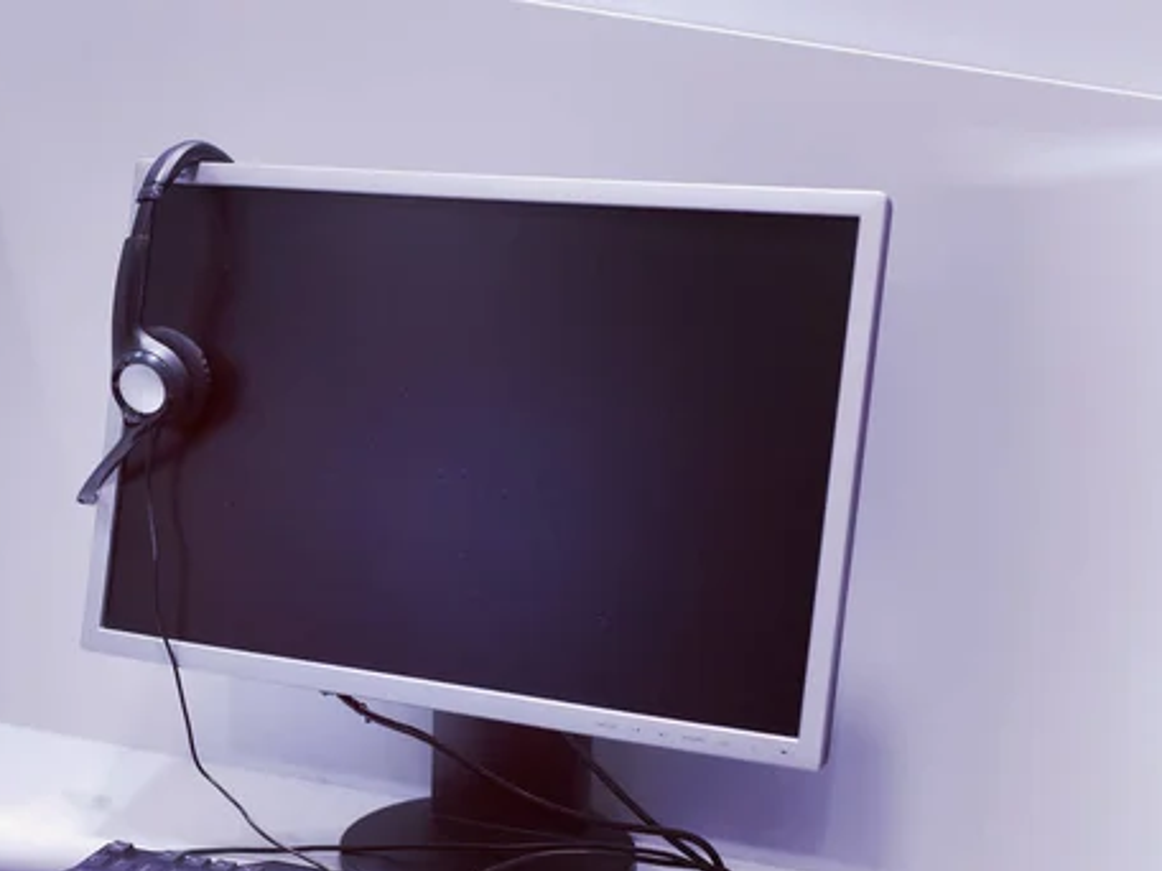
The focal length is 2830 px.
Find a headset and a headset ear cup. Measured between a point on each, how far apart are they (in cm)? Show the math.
Headset: pixel (151, 350), depth ≈ 175.4 cm
Headset ear cup: pixel (192, 373), depth ≈ 176.4 cm
Difference across the image ≈ 2.8 cm
Depth difference = 176.4 - 175.4 = 1.0 cm
Straight-line distance = √(difference across the image² + depth difference²) = √(2.8² + 1.0²) = 3.0 cm
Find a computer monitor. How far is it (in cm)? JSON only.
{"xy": [505, 462], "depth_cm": 170.1}
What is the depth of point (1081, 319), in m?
1.680
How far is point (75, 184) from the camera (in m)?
1.932
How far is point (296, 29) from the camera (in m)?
1.838
